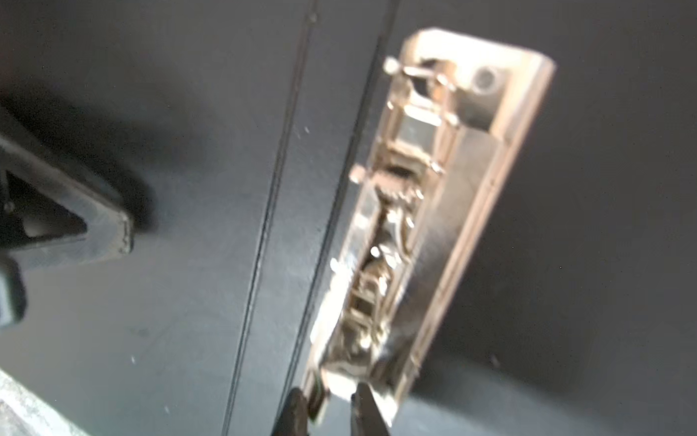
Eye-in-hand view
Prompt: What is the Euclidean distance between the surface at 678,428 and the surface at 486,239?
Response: About 2.3in.

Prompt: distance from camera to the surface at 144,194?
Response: Close to 4.4in.

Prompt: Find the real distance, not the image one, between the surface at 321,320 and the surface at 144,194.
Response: I get 2.9in.

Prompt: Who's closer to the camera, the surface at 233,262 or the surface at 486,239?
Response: The nearer one is the surface at 486,239.

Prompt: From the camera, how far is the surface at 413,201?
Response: I'd estimate 3.2in.

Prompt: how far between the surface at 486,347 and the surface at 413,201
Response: That's roughly 1.7in.

